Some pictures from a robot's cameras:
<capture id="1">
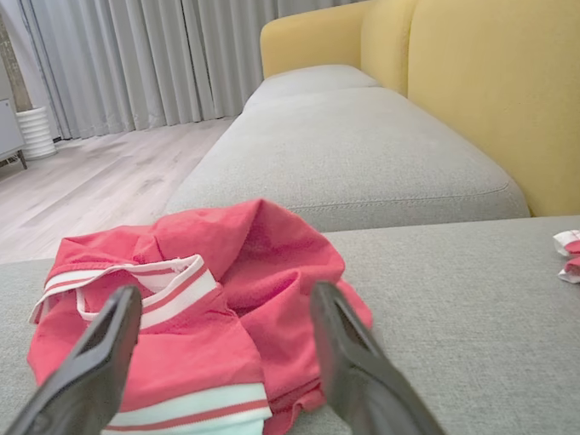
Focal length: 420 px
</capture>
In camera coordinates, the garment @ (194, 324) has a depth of twenty-one centimetres.
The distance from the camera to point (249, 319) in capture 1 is twenty-two centimetres.
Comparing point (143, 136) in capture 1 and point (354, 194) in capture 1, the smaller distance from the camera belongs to point (354, 194) in capture 1.
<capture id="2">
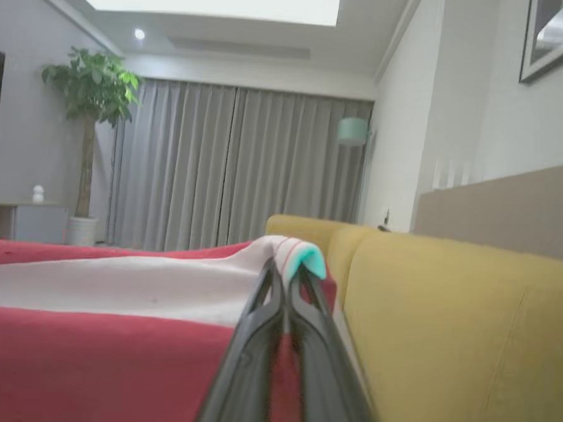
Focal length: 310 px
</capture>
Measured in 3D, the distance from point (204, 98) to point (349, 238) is two hundred eighty-six centimetres.
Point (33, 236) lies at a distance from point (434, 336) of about two hundred eighty-three centimetres.
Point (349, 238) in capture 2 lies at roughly one hundred sixty-one centimetres from the camera.
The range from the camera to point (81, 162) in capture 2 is three hundred twenty-eight centimetres.
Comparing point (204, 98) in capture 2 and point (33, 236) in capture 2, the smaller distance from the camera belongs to point (33, 236) in capture 2.
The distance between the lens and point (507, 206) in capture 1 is sixty-four centimetres.
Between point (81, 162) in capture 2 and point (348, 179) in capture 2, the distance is two hundred eighty-seven centimetres.
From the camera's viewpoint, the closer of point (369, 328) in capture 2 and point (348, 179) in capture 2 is point (369, 328) in capture 2.
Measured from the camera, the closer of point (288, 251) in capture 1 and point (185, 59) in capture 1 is point (288, 251) in capture 1.
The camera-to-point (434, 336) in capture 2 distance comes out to forty-six centimetres.
